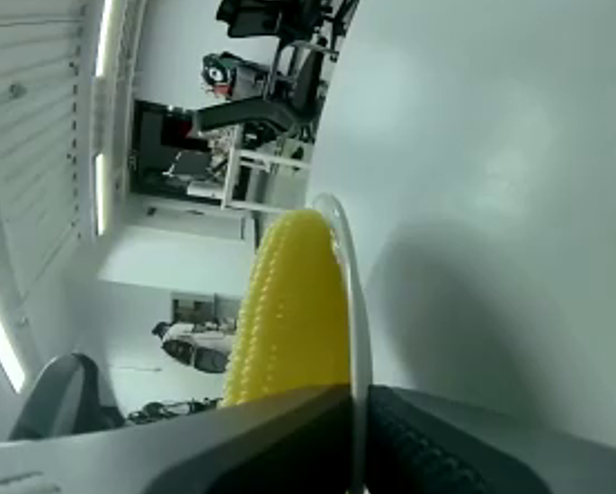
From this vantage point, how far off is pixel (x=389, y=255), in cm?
Roughly 17.8 centimetres

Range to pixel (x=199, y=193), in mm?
Roughly 2791 millimetres

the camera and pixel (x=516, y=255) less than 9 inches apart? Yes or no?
Yes

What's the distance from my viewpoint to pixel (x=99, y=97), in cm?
Roughly 400.6 centimetres

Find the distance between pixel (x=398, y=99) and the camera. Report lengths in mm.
Roughly 184 millimetres

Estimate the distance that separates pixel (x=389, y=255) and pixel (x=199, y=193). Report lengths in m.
Roughly 2.817 metres

